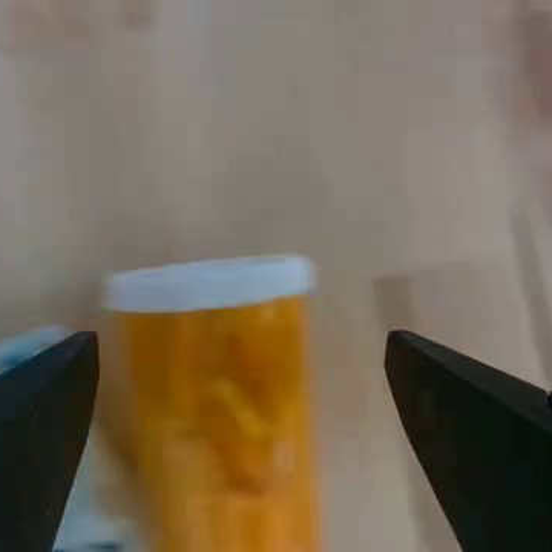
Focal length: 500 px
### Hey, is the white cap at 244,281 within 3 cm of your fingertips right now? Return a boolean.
True

